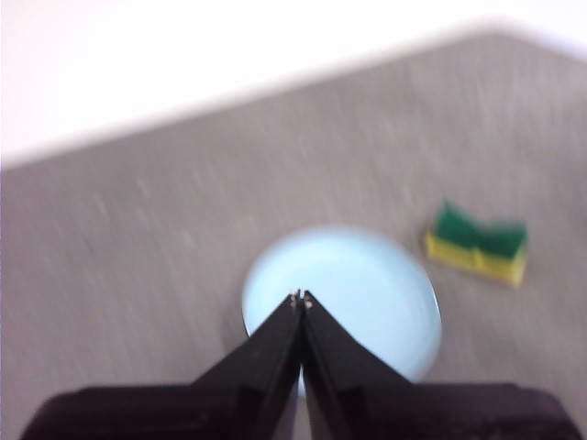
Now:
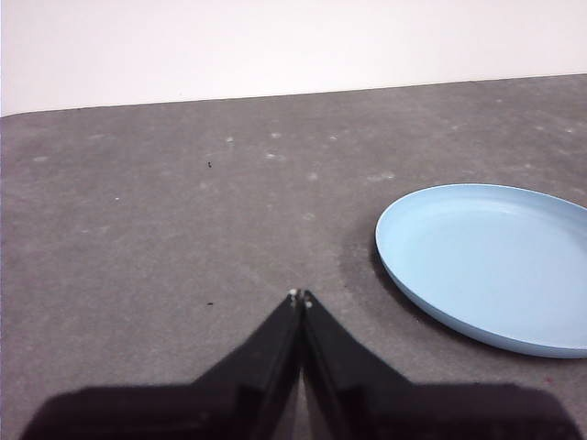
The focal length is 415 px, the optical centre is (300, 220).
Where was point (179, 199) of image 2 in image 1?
[69, 295]
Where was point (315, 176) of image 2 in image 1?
[190, 237]
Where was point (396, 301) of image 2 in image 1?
hidden
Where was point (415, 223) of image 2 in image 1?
[276, 279]
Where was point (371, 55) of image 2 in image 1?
[220, 74]
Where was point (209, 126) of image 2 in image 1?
[75, 186]
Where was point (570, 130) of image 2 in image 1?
[392, 136]
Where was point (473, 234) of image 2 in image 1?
[319, 279]
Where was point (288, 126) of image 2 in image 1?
[155, 172]
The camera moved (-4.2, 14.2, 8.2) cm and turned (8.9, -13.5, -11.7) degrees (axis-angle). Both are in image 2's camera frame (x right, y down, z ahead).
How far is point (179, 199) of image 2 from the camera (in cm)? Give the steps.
Match in image 1: (69, 295)
Lens distortion: small
Corrected for the turn = (69, 295) rotated by (-8.9, 13.5, 11.7) degrees = (163, 316)
Disparity in y = 316 - 199 = 117 px
Pixels from centre = 316 - 220 = 96 px
Depth = (focal length * move down - pixels from centre * move ahead) / disparity = (415 * 14.2 - 96 * 8.2) / 117 = (5893 - 787.2) / 117 = 5105.8 / 117 = 43.6 cm
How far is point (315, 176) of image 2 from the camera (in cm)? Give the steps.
Match in image 1: (190, 237)
Lens distortion: small
Corrected for the turn = (190, 237) rotated by (-8.9, 13.5, 11.7) degrees = (281, 288)
Disparity in y = 288 - 176 = 112 px
Pixels from centre = 288 - 220 = 68 px
Depth = (focal length * move down - pixels from centre * move ahead) / disparity = (415 * 14.2 - 68 * 8.2) / 112 = (5893 - 557.6) / 112 = 5335.4 / 112 = 47.6 cm
